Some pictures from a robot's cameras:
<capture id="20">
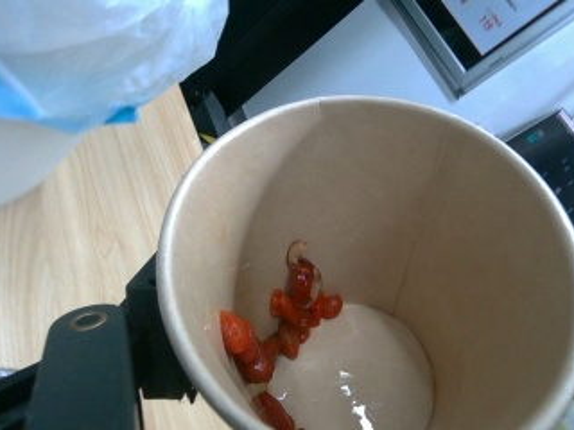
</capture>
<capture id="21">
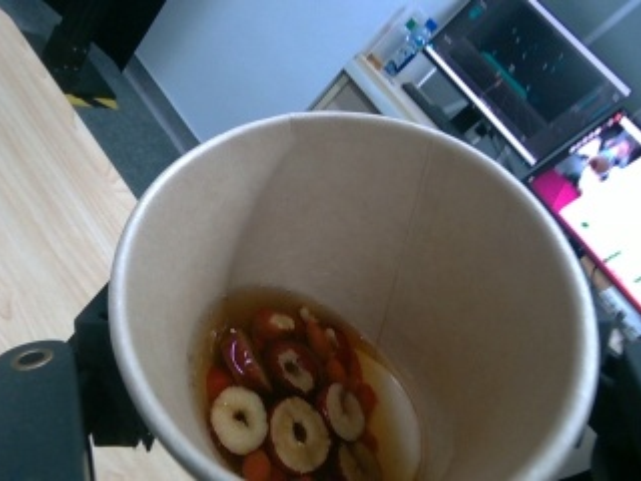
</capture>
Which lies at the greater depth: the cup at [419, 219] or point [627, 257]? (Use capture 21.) point [627, 257]
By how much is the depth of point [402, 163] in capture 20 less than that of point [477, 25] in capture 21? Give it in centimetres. 147.3 centimeters
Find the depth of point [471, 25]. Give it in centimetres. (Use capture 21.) 158.4 centimeters
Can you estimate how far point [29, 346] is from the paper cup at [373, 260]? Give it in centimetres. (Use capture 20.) 27.6 centimeters
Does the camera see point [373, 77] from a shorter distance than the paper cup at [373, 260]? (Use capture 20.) nope
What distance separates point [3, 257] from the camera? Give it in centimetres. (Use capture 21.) 33.3 centimeters
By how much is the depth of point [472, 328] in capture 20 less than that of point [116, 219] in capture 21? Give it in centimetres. 34.9 centimeters
